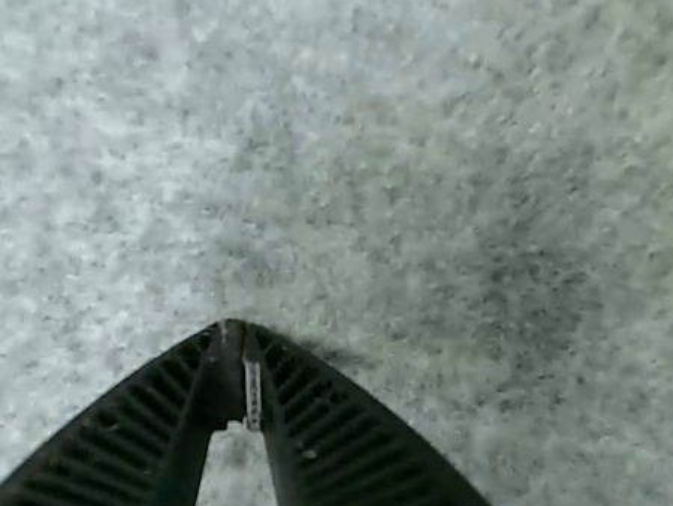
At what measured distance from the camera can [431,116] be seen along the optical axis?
0.109 meters

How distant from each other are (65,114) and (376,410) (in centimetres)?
6.5

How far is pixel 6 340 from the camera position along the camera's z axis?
0.377 feet

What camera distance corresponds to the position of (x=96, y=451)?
0.090 metres

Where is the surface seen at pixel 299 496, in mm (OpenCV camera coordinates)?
(-5, 31, 88)

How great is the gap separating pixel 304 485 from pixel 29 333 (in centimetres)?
5.8

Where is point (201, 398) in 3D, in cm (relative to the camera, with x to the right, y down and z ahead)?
(-2.2, 2.3, 10.8)

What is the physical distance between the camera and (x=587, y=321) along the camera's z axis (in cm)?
12.7

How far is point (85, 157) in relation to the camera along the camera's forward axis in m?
0.105

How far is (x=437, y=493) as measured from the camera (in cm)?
8.7

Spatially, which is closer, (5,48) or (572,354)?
(5,48)

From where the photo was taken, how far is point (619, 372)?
0.433 feet

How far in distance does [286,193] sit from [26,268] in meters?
0.046

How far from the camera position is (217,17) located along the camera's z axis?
100 millimetres

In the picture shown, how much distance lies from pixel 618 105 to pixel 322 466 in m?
0.073

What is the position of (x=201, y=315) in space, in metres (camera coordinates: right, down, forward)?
(-0.023, 0.011, 0.117)

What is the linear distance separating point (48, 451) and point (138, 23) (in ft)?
0.204

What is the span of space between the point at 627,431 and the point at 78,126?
0.375ft

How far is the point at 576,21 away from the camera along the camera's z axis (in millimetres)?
106
